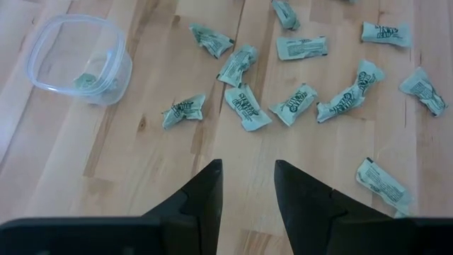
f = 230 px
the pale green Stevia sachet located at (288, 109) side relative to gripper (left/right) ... right
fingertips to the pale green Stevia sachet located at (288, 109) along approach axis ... 15 centimetres
